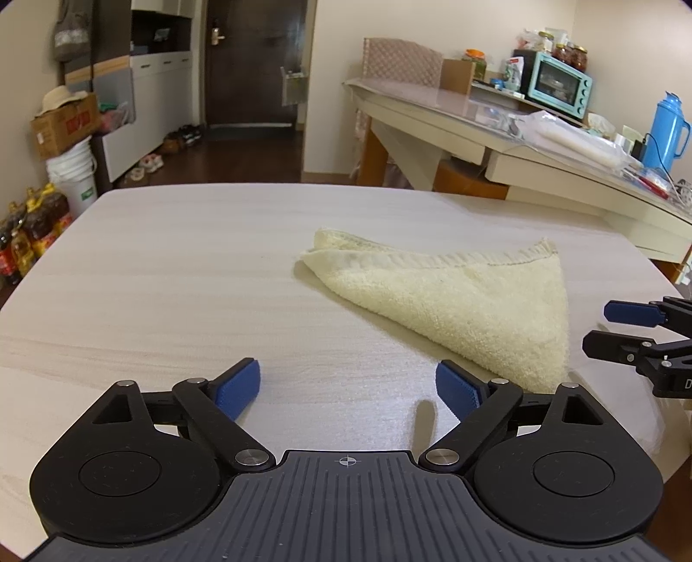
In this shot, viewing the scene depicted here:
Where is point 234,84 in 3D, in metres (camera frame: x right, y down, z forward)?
(-1.118, -2.000, 2.624)

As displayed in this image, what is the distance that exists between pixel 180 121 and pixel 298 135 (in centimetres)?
112.9

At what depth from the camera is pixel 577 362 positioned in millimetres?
182

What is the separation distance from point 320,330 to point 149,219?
215 millimetres

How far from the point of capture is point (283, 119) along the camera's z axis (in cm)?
287.3

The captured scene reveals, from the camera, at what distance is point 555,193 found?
0.388 m

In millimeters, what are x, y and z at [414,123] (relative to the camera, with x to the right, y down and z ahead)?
(97, -233, 418)

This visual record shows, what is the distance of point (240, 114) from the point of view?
281.3 centimetres

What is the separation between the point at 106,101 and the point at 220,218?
88.11 inches

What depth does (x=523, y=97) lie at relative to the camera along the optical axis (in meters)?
1.283

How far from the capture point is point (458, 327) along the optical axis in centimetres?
18.0

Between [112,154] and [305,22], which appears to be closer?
[112,154]

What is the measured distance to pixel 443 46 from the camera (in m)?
1.348

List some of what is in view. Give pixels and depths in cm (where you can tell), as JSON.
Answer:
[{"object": "white bucket", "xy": [76, 175]}, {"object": "cardboard box", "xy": [65, 123]}, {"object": "blue thermos", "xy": [664, 132]}, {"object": "teal toaster oven", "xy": [560, 84], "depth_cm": 124.8}, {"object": "pale wooden table", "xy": [173, 268], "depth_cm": 21.6}, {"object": "cream towel", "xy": [454, 298], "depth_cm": 19.9}]

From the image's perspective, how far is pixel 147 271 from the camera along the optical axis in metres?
0.210

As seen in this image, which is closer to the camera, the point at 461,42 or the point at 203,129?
the point at 461,42

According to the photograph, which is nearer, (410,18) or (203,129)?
(410,18)

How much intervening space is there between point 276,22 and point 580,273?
10.902 ft
